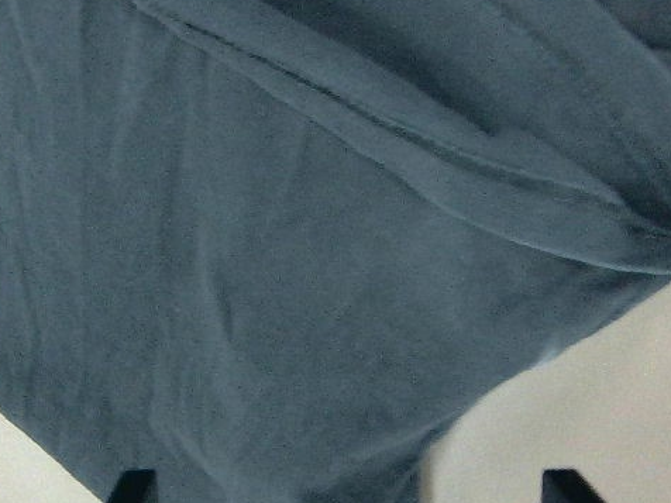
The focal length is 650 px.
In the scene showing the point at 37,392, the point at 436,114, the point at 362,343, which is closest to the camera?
the point at 436,114

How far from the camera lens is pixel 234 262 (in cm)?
26.0

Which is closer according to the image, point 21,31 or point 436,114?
point 436,114

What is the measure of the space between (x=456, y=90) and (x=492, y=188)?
3.4 cm

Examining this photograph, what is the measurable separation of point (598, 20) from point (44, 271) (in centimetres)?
25.6

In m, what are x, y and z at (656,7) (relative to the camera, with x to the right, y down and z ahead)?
(0.094, -0.072, 0.196)

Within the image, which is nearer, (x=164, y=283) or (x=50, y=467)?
(x=164, y=283)

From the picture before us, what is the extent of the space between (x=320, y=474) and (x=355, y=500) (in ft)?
0.06

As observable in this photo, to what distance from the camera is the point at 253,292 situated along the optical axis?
259 millimetres

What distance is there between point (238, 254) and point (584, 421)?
13.8cm

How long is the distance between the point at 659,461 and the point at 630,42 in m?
0.13

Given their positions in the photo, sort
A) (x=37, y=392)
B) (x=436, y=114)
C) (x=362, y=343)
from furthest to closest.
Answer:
(x=37, y=392) → (x=362, y=343) → (x=436, y=114)

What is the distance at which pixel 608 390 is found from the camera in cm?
21.9

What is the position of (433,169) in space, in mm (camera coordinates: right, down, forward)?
(32, -27, 216)

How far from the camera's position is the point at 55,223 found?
296 millimetres

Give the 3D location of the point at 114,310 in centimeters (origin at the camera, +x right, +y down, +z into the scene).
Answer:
(-10.1, 2.7, 29.5)

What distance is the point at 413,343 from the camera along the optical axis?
237mm

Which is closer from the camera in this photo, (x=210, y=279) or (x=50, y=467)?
(x=210, y=279)

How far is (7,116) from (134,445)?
0.543ft

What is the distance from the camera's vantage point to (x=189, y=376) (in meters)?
0.28

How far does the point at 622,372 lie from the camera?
0.22 m

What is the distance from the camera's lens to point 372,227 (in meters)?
0.24

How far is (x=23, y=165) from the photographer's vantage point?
294 millimetres
